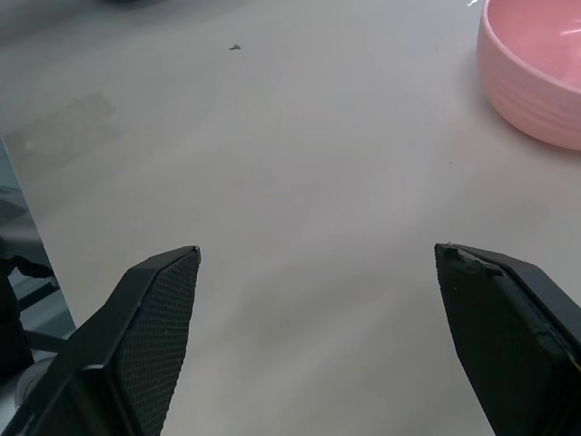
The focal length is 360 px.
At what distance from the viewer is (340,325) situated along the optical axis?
151 millimetres

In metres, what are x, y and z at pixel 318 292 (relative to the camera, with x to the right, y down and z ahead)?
(0.015, 0.034, 0.166)

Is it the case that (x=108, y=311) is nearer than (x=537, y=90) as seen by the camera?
Yes

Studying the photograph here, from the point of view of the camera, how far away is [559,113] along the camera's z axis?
0.173 metres

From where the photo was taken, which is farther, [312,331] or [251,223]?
[251,223]

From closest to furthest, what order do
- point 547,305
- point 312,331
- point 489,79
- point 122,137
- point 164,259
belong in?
point 547,305 < point 164,259 < point 312,331 < point 489,79 < point 122,137

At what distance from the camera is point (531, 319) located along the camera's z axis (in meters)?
0.062

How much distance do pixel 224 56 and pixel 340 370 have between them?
246 millimetres

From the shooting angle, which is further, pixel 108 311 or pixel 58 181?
pixel 58 181

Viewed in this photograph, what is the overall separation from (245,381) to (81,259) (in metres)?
0.127

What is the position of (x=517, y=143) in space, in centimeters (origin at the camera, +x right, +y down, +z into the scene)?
(13.6, -4.5, 20.9)

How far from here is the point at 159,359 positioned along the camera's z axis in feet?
0.232

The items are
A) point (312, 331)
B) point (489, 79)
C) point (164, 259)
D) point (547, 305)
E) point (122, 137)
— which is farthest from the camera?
point (122, 137)

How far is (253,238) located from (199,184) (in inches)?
2.13

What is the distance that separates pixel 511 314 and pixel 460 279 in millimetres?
20

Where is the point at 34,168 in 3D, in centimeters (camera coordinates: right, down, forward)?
(-17.1, -3.5, 24.0)

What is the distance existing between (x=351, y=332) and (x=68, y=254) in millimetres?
165

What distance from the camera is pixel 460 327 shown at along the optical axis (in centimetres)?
8.6

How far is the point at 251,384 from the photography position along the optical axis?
13.4 cm

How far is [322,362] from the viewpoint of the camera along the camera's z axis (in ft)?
0.460

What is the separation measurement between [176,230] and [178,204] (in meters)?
0.018

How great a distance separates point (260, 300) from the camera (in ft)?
0.544

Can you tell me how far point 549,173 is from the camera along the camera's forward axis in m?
0.196
